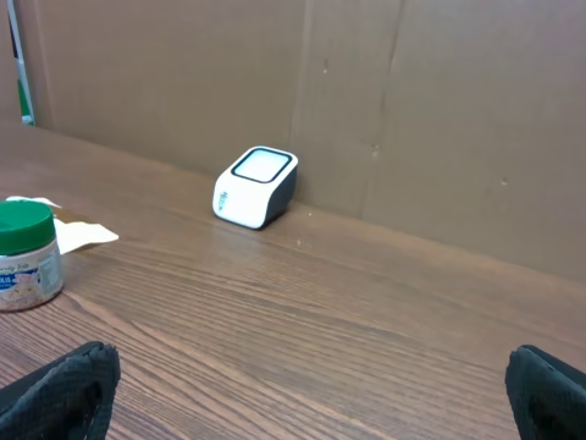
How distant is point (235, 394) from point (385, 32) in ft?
1.637

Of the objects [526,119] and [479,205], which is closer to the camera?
[526,119]

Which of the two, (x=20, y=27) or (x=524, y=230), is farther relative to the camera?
(x=20, y=27)

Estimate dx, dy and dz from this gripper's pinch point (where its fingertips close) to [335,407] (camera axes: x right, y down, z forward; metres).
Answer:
(0.028, 0.115, 0.219)

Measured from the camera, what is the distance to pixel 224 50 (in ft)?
2.244

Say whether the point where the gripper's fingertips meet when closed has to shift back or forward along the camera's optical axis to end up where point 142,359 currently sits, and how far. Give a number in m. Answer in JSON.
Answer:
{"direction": "forward", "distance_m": 0.246}

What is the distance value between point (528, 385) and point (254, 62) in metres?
0.661

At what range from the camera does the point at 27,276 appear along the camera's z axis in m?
0.366

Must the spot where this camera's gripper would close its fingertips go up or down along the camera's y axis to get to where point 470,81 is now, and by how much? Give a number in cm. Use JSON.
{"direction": "up", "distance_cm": 22.3}

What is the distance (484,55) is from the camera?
1.650 ft

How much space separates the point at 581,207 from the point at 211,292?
0.492 meters

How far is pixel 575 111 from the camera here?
47.5 centimetres

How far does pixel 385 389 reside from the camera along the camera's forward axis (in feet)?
1.101

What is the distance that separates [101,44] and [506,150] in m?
0.787

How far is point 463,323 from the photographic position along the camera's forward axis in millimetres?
429

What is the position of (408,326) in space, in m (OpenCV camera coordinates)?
(0.124, 0.114, 0.415)

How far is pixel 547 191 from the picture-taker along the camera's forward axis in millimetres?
519

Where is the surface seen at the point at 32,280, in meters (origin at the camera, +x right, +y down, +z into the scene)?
(-0.233, 0.054, 0.370)

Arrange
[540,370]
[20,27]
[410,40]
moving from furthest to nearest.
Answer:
1. [20,27]
2. [410,40]
3. [540,370]

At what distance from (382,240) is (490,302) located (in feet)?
0.588

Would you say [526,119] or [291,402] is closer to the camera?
[291,402]

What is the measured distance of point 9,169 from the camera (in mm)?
693

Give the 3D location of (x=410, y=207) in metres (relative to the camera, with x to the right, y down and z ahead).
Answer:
(0.188, -0.020, 0.618)

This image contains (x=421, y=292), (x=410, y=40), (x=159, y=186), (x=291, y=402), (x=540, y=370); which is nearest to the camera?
(x=540, y=370)

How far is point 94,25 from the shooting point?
81.6 centimetres

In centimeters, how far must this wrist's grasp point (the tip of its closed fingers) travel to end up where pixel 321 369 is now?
27.4

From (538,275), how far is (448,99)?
0.935 ft
